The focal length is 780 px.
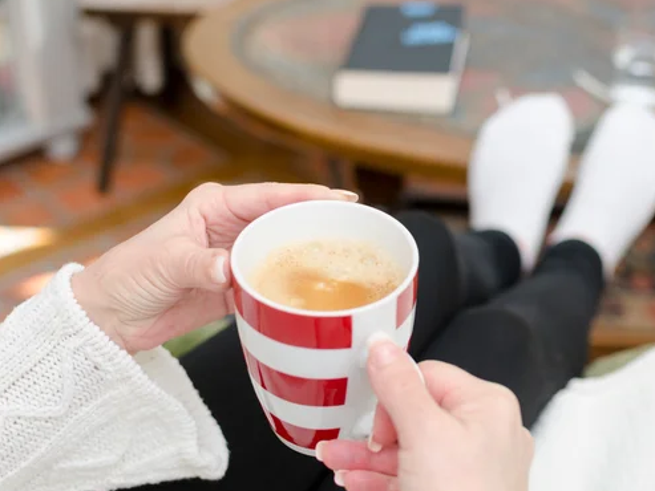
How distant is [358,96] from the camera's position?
1132mm

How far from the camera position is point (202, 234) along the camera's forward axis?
0.59 meters

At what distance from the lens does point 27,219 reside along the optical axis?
79.9 inches

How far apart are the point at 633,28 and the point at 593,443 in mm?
732

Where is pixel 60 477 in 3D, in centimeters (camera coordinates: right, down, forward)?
(-22, 19, 66)

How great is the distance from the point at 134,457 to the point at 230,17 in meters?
0.97

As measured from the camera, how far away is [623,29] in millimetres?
1212

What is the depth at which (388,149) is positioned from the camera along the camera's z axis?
1047 millimetres

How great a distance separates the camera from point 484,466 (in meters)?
0.46

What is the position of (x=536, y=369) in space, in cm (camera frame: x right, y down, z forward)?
(21, 12, 78)

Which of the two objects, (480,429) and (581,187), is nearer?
(480,429)

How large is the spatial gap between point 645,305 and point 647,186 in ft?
1.65

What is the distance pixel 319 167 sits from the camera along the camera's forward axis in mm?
2177

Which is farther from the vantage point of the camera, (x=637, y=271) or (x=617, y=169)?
(x=637, y=271)

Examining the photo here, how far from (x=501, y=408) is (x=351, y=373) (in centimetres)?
10

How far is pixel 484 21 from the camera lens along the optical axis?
1358 mm

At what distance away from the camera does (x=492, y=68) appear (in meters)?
1.22

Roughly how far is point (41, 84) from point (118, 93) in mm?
218

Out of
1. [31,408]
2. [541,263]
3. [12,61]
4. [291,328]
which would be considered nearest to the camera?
[291,328]

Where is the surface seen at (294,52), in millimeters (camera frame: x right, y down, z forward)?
(-54, -318, 1289)

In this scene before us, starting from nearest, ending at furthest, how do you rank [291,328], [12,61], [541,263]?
[291,328] < [541,263] < [12,61]

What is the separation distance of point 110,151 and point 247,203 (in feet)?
5.39

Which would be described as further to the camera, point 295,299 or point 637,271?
point 637,271
